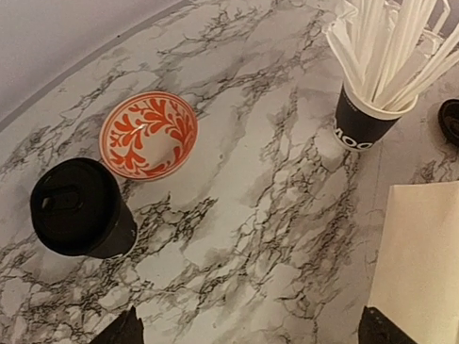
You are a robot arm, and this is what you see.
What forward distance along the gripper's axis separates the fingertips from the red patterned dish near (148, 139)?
30.0 cm
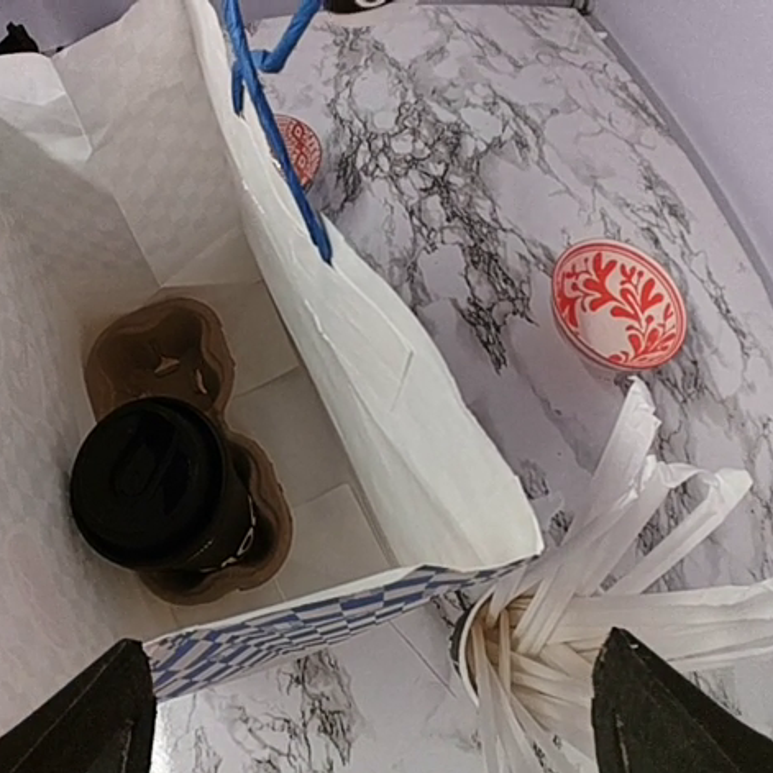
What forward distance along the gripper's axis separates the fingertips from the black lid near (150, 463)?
15.3 cm
